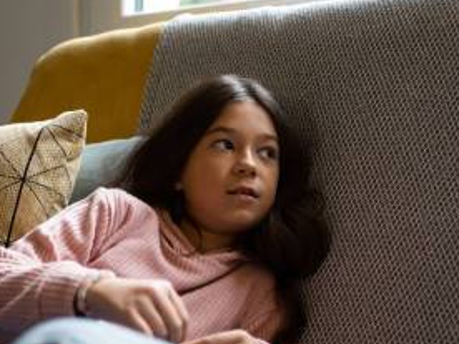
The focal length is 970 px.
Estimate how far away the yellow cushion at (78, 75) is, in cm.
172.2
